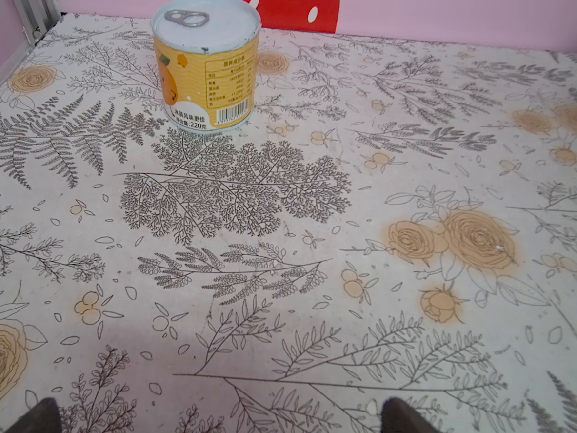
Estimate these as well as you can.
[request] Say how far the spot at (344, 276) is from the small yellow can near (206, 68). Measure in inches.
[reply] 5.9
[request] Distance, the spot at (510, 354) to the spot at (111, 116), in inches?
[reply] 11.5
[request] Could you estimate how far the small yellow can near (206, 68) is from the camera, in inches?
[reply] 8.3
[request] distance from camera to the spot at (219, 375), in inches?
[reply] 5.9
